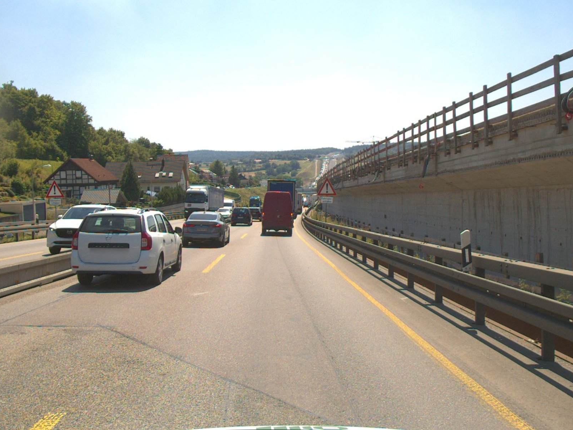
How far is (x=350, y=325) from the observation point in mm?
7811

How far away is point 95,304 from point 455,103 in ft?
48.2

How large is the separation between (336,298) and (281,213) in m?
25.4

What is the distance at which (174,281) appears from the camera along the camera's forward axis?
12.5 metres

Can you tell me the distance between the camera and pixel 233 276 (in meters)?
13.6

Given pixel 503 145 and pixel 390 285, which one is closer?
pixel 390 285

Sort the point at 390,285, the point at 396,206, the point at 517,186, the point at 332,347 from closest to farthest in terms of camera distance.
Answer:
the point at 332,347
the point at 390,285
the point at 517,186
the point at 396,206

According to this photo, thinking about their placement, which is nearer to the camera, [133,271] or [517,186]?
[133,271]

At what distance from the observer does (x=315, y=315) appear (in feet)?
28.1

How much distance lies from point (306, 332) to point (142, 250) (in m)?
4.73

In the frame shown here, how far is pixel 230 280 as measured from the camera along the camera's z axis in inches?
506

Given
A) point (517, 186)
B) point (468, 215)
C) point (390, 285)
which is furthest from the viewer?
point (468, 215)

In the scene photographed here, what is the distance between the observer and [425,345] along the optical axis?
674cm

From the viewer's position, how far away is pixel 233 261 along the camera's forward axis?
57.2 ft

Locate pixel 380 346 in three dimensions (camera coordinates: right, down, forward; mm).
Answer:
(1092, 1448, 6727)

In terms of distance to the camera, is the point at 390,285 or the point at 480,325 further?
the point at 390,285

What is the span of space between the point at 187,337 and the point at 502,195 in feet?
48.8

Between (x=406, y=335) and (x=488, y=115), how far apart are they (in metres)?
11.2

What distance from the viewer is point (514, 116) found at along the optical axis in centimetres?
1558

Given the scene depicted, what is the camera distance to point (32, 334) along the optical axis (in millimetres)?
6981

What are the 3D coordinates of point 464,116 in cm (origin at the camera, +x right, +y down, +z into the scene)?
(586, -308, 1920)

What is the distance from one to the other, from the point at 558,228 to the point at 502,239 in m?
3.68

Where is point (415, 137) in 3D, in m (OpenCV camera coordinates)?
(5.60, -3.22, 25.26)
